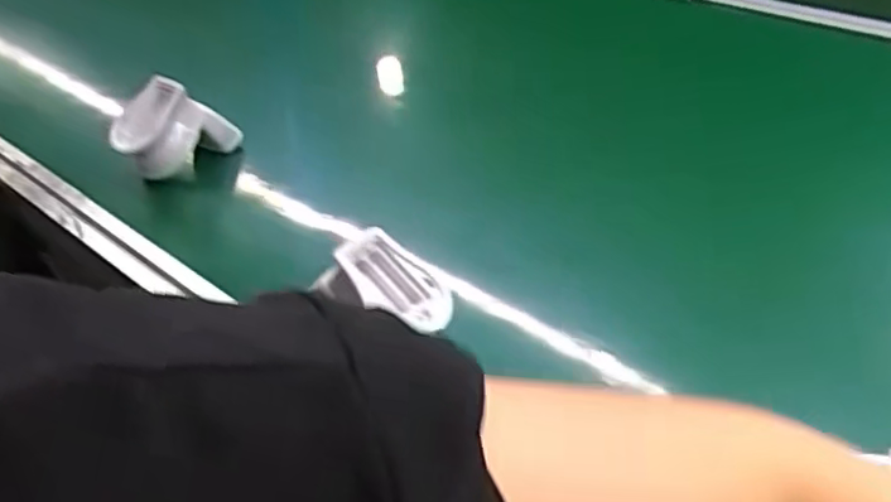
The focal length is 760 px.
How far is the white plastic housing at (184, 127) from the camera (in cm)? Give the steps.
Opposite edges: (150, 78), (231, 153)
True size ~ 11.5 cm
Apparent size = sqrt((231 - 150)**2 + (153 - 78)**2) = 110 px
Depth = focal length * true size / apparent size = 760 * 11.5 / 110 = 79.5 cm
